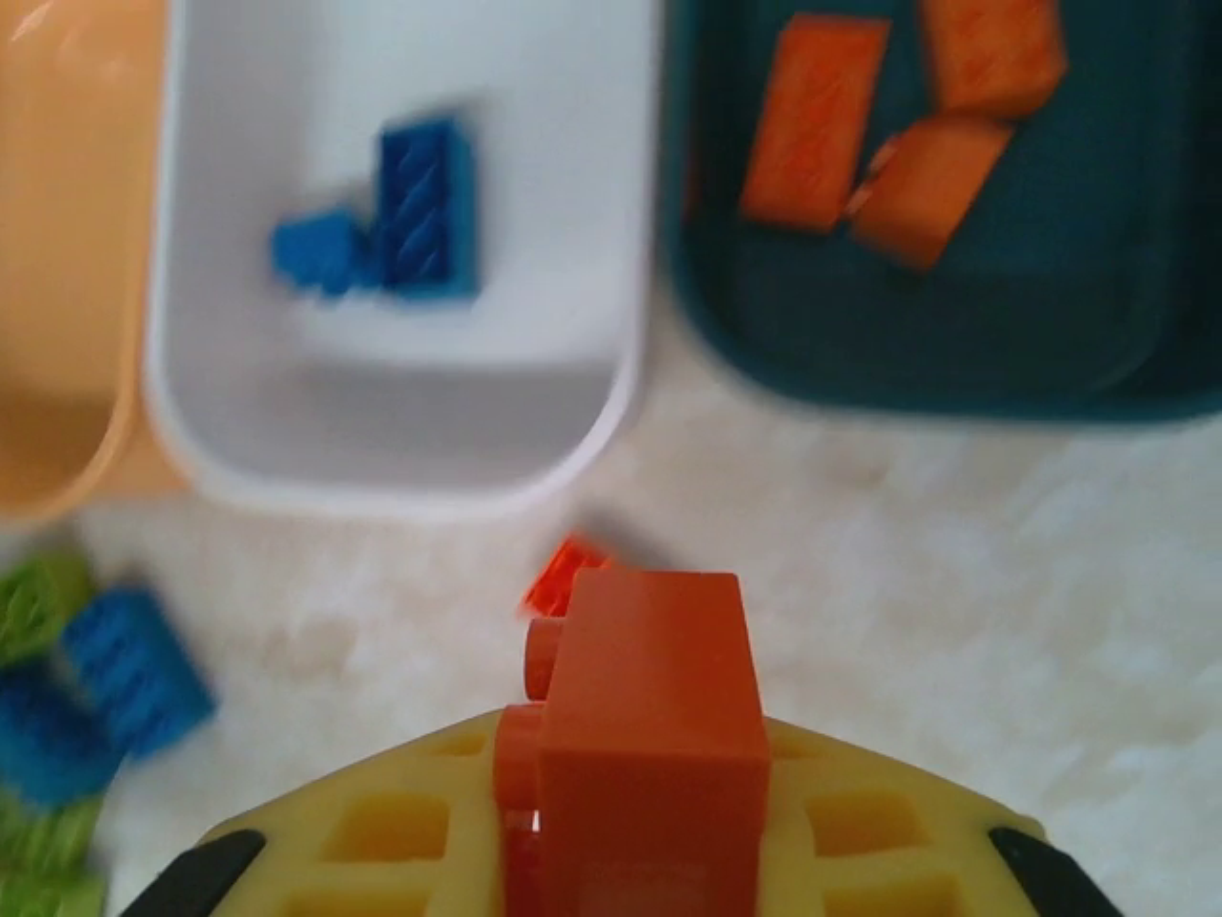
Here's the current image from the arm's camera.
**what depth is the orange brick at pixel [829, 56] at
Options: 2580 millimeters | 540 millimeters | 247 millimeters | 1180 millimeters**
247 millimeters

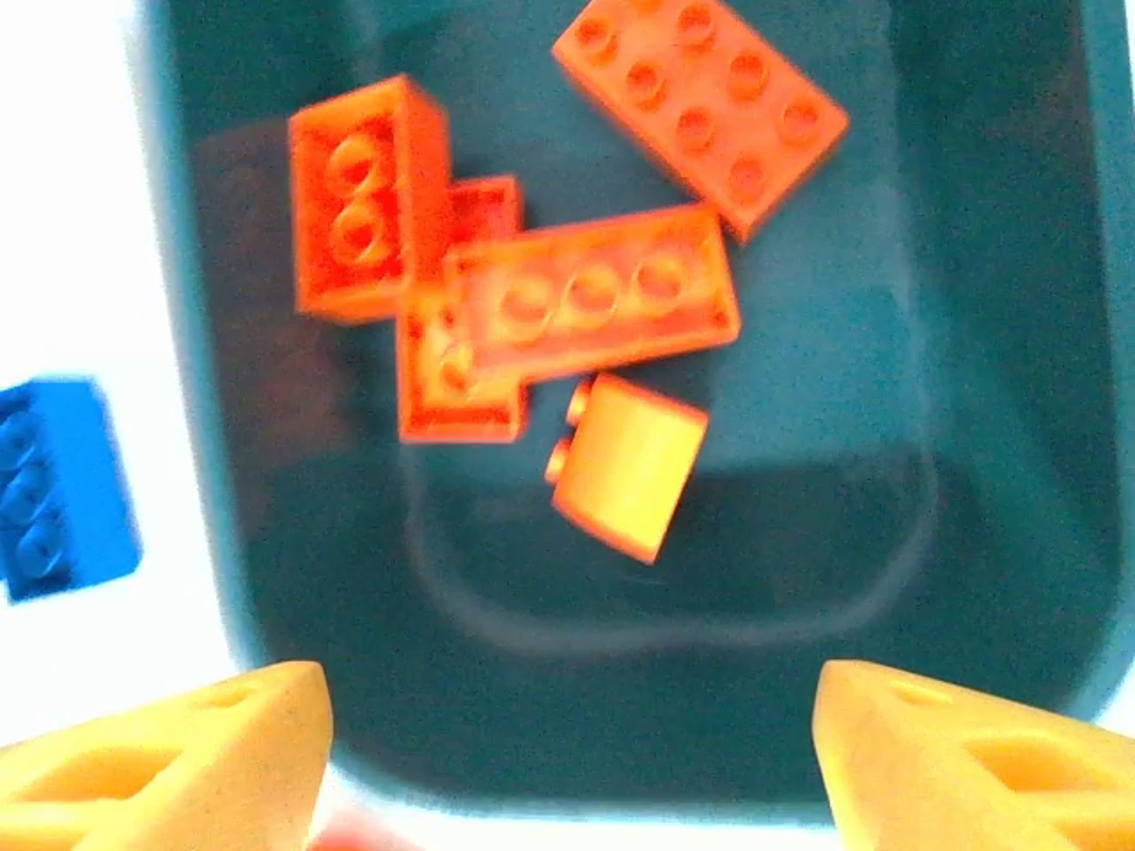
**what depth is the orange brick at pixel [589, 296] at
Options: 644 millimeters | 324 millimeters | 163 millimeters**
163 millimeters

